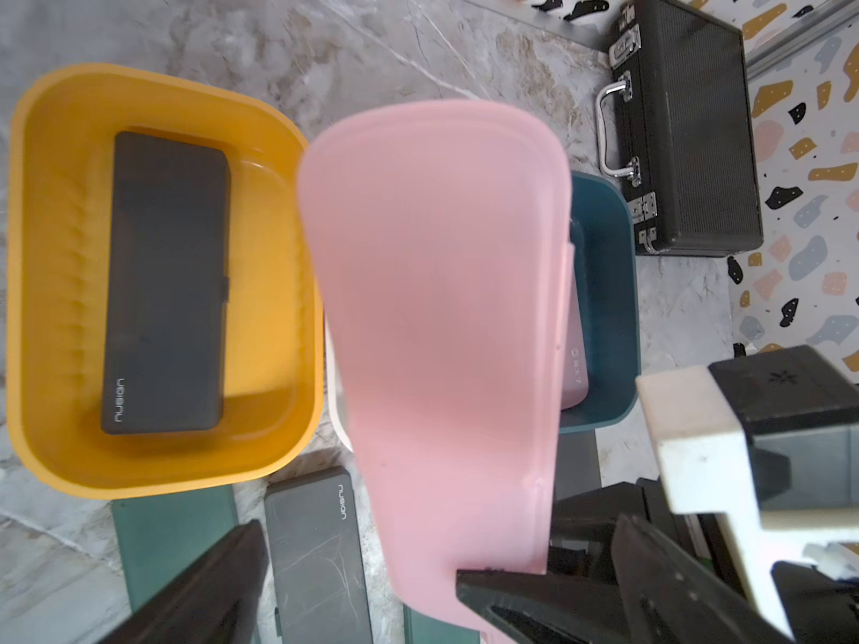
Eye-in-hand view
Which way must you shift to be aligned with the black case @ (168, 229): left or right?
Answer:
left
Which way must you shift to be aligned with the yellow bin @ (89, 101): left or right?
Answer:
left
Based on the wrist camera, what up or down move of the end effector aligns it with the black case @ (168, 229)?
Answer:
up: 1.4 inches
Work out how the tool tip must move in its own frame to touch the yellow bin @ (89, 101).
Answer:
left: 8.6 inches, up: 4.2 inches, forward: 7.8 inches
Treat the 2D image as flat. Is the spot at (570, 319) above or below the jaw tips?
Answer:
above
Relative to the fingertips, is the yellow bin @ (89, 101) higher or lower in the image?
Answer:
higher
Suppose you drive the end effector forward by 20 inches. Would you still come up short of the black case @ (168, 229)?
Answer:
no
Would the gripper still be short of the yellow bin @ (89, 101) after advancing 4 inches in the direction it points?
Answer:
yes
